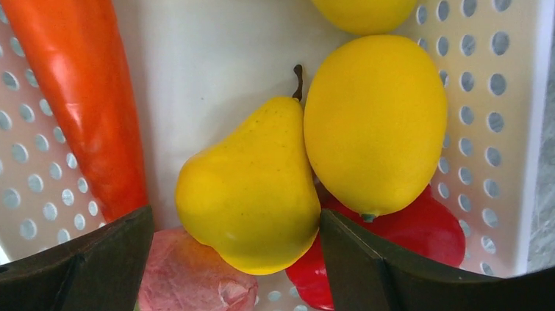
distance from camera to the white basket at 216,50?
Maybe 6.9 in.
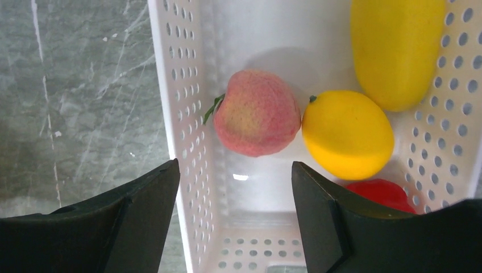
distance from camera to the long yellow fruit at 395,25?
Maybe 6.6 in.
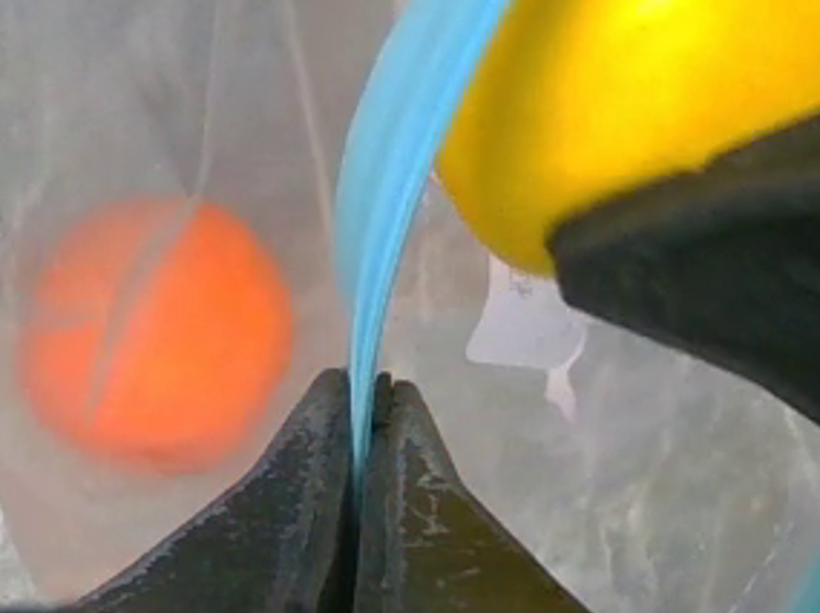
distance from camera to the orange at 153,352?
Maybe 15.7 in.
